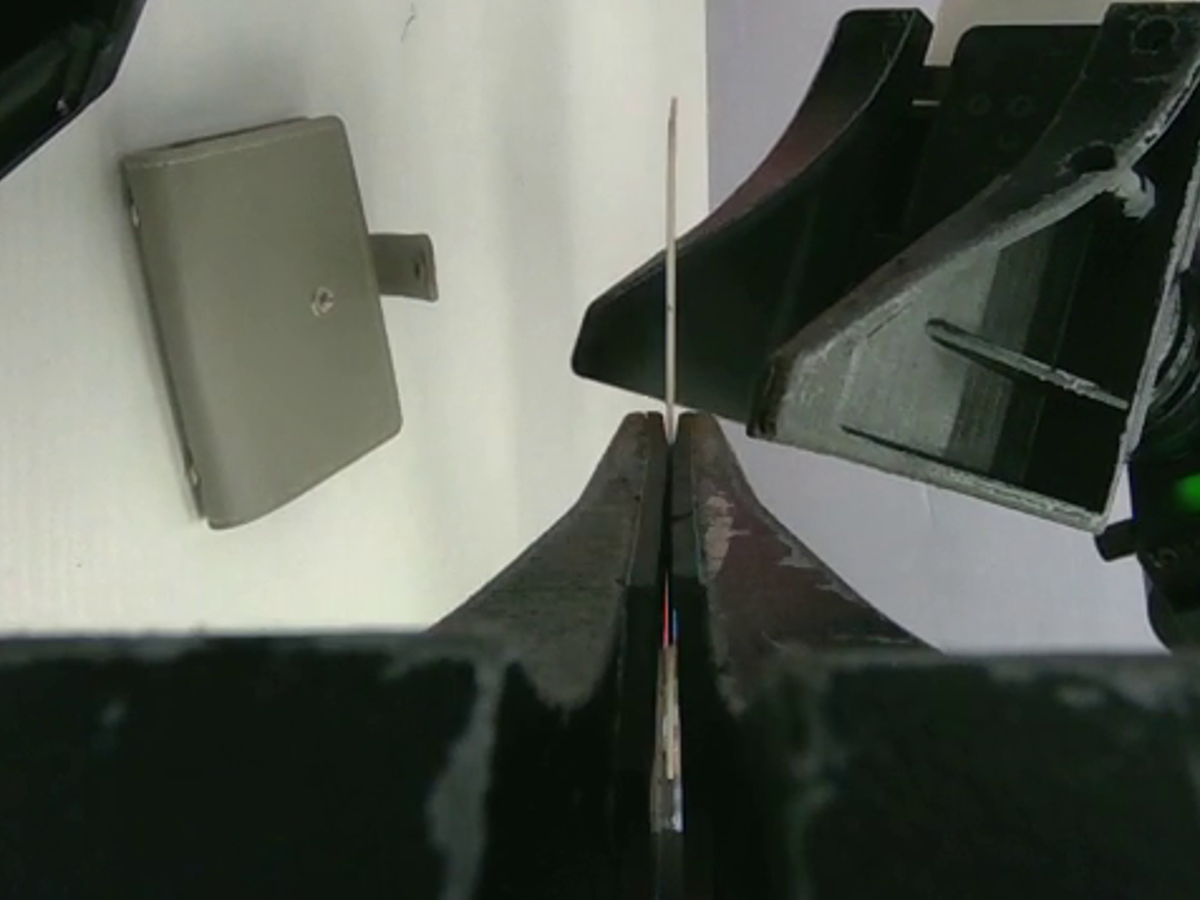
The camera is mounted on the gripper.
[INFO] required jaw opening for the grey card holder: 8.2 cm
[INFO] camera-to-grey card holder distance: 30.5 cm
